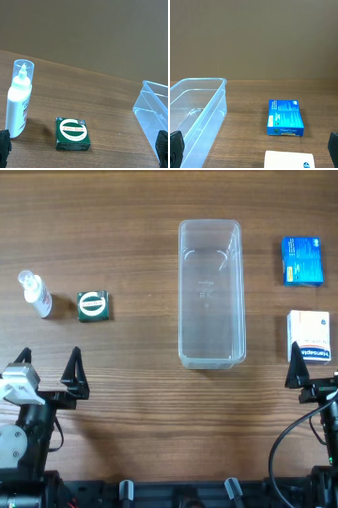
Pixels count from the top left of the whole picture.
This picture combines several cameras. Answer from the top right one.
<question>need width of the blue box seen at (286, 118)
(in inches) Round it.</question>
<answer>3 in</answer>
